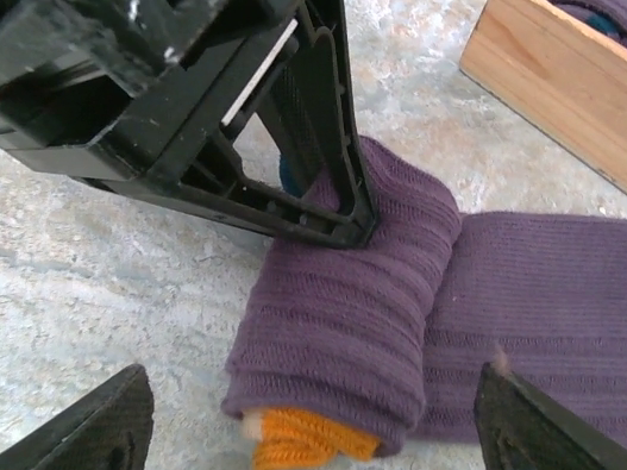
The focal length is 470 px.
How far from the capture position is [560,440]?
6.5cm

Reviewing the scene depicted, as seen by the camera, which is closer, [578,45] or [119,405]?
[119,405]

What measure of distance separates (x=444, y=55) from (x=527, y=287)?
0.144 meters

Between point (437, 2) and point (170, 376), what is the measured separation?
256 millimetres

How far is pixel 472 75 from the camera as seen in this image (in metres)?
0.238

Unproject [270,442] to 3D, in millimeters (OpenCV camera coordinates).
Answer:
(-11, 52, 119)

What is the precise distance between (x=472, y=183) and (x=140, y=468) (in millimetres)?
166

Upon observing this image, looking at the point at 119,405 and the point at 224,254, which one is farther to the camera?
the point at 224,254

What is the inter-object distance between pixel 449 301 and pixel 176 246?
0.317 feet

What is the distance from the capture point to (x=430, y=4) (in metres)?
0.275

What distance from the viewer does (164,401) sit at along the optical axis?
5.48 inches

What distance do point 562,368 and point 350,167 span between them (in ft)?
0.325

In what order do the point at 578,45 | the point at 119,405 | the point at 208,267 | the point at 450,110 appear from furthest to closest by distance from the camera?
1. the point at 450,110
2. the point at 578,45
3. the point at 208,267
4. the point at 119,405

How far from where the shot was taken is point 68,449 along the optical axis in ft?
0.212

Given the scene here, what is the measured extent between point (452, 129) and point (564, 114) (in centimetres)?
5.1

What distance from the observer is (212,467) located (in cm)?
13.2

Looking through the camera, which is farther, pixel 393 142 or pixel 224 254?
pixel 393 142

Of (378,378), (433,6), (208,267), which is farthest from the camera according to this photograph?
(433,6)

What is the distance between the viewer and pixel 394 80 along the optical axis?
0.762 feet

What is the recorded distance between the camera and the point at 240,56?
8.0 centimetres

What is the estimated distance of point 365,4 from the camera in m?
0.265

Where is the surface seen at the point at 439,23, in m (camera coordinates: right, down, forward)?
(0.073, -0.123, 0.265)

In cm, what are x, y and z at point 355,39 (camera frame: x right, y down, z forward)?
(2.2, -10.4, 24.5)
